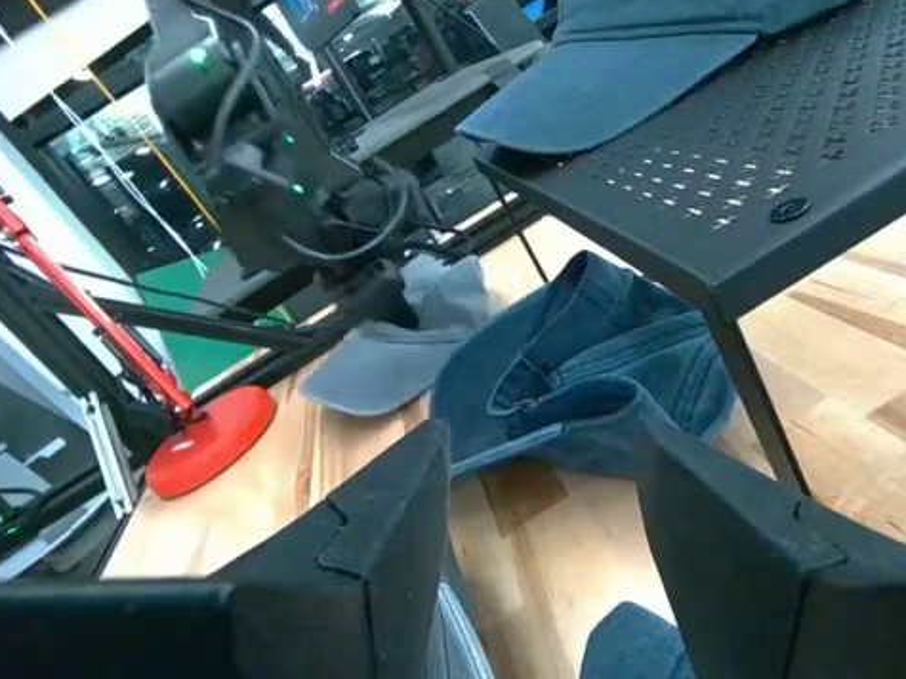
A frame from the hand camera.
Would you be wrong to say the hat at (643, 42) is in neither the centre nor the left of the picture?
[1] yes [2] no
Answer: 2
Select false or true: in the wrist camera view, the gripper is to the left of the hat.
[1] false [2] true
Answer: 2
In a horizontally flipped print of this photo, which half, left or right, should you tell a friend to check for the part of the cloth at (605, 346)?
[1] left [2] right
Answer: 1
